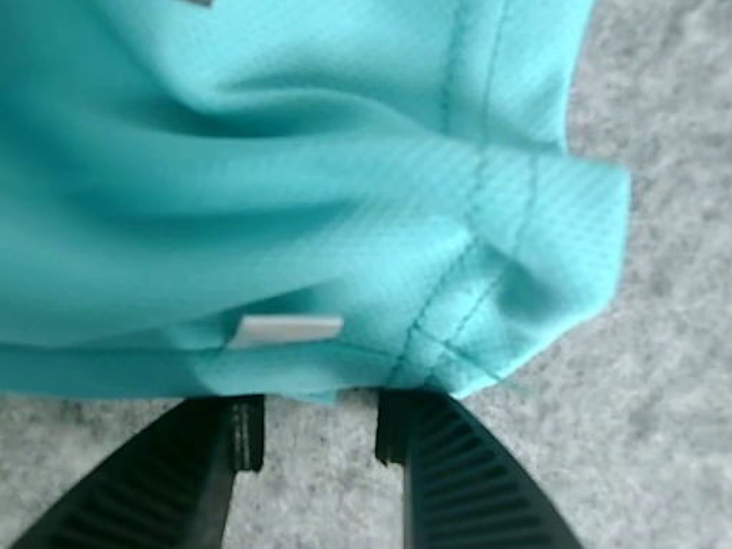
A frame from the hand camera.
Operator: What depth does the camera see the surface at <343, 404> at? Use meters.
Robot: That's 0.134 m.
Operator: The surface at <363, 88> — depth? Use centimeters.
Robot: It's 11.4 cm away.
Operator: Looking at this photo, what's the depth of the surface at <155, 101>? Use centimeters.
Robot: 11.3 cm from the camera.
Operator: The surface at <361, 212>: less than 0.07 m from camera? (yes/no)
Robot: no
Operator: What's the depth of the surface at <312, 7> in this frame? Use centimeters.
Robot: Depth: 11.0 cm.
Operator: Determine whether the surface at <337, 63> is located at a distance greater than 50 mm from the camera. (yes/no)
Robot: yes
